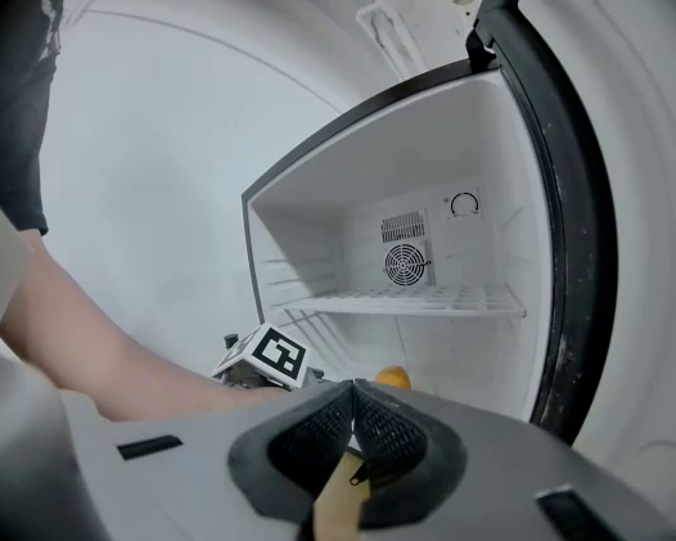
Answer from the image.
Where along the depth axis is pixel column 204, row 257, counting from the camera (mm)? 498
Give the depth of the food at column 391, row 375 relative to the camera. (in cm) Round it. 28
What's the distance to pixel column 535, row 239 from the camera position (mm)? 93
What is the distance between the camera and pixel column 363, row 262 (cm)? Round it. 40
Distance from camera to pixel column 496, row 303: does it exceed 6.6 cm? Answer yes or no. Yes
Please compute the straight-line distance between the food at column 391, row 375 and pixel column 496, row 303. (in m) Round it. 0.21
